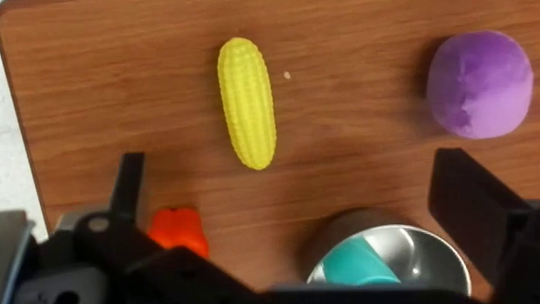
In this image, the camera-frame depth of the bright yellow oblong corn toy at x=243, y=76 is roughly 340 mm.
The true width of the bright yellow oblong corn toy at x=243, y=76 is 33 mm.
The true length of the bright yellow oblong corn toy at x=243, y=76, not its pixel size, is 93 mm.
